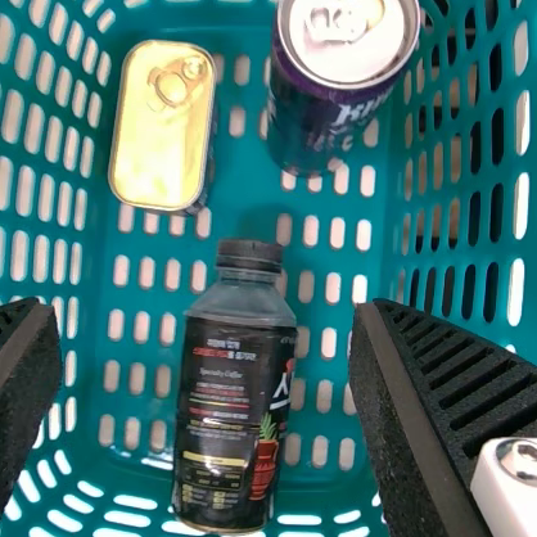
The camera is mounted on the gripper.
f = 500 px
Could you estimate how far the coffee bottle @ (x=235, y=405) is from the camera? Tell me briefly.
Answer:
The camera is 10.6 inches from the coffee bottle @ (x=235, y=405).
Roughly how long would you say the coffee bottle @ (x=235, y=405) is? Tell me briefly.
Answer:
Best guess, 6.4 inches.
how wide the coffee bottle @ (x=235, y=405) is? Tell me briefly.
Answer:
2.4 inches
